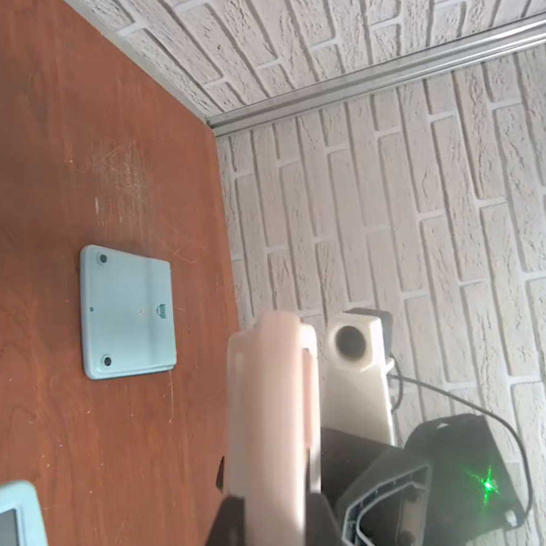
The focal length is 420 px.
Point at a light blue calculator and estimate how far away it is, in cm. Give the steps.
Pixel: (128, 312)
Edges: (124, 252), (131, 375)
Size in pixels = sqrt((131 - 124)**2 + (375 - 252)**2) = 123 px
True size ~ 11.7 cm
Distance from the camera = focal length * true size / size in pixels = 420 * 11.7 / 123 = 40.0 cm
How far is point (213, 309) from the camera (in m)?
0.65
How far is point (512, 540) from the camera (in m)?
0.65
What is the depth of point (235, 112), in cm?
78.9
